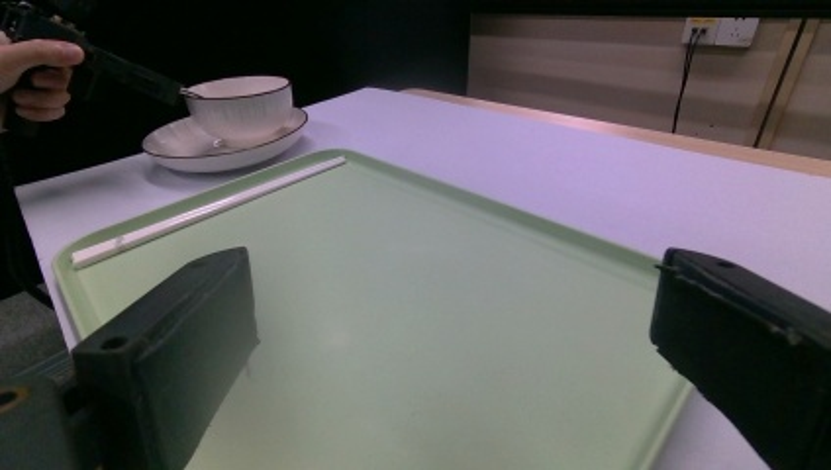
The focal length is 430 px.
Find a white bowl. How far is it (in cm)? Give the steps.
Location: (240, 108)
Endpoints: (189, 111), (291, 111)
Apparent size = 291 − 189 = 102 px
Real size ≈ 10.1 cm
Distance = focal length × real size / apparent size = 430 × 10.1 / 102 = 42.6 cm
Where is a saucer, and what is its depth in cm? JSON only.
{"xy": [181, 145], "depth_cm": 49.2}
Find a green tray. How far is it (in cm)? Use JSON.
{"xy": [453, 355], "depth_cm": 21.9}
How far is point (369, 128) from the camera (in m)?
0.542
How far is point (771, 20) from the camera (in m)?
1.171
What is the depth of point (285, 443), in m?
0.185
